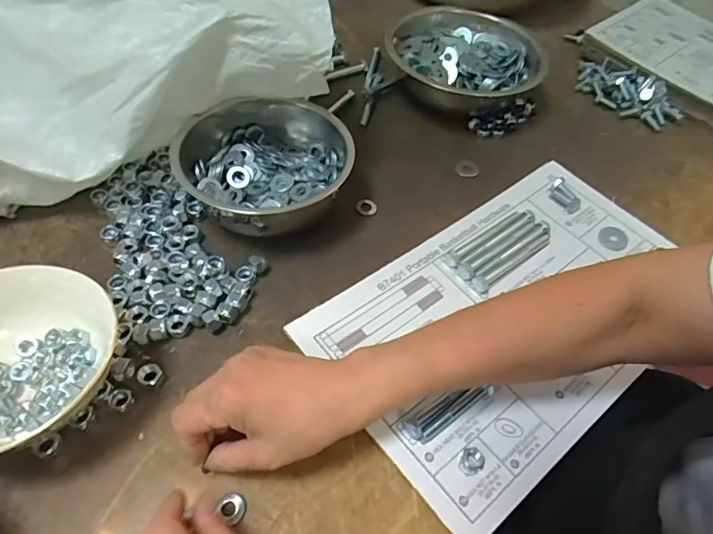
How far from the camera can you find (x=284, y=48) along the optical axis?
42.2cm

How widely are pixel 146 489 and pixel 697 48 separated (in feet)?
3.204

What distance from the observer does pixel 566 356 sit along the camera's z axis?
0.309 metres

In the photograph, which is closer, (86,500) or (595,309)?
(595,309)

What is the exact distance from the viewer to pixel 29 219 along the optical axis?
1.635 feet

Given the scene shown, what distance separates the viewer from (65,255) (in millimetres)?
479

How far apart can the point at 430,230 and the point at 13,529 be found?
0.424 metres

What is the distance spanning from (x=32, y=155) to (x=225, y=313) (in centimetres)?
23.8

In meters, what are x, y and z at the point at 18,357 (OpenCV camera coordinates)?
(-0.262, 0.072, 0.383)

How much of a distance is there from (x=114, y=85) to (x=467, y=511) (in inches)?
18.81

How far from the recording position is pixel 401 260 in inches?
18.12

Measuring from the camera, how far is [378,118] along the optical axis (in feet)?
2.073

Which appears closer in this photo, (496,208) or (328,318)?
(328,318)

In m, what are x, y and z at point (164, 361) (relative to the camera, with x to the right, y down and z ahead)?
(-0.161, 0.081, 0.407)

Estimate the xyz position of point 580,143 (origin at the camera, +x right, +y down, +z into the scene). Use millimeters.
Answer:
(305, -167, 626)

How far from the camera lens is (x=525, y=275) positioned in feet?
1.510

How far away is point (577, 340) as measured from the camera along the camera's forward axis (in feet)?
0.995

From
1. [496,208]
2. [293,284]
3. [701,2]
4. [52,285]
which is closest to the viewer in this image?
[52,285]

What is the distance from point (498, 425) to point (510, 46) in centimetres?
55.0

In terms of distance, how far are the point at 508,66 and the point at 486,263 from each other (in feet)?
1.178

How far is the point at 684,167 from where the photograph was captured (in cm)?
60.4

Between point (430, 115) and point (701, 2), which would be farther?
point (701, 2)

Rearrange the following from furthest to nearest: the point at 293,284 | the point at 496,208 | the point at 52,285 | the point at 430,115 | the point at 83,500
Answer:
the point at 430,115
the point at 496,208
the point at 293,284
the point at 52,285
the point at 83,500
